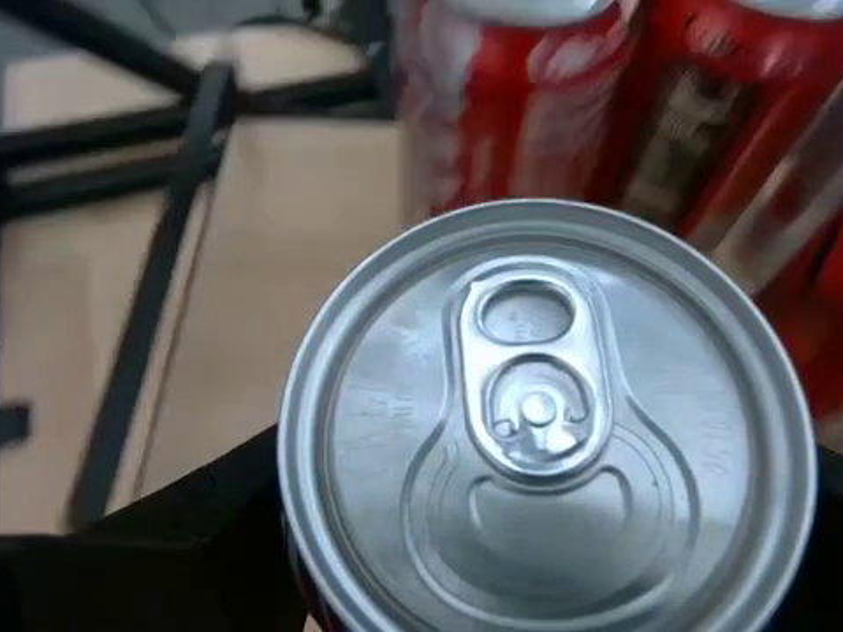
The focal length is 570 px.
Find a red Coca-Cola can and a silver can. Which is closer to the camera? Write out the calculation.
Red Coca-Cola can: pixel (509, 62), depth ≈ 14.3 cm
Silver can: pixel (548, 455), depth ≈ 6.5 cm
Depths: 6.5 < 14.3
Closer: silver can
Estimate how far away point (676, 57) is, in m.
0.158
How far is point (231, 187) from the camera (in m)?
0.259
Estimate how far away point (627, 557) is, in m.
0.063
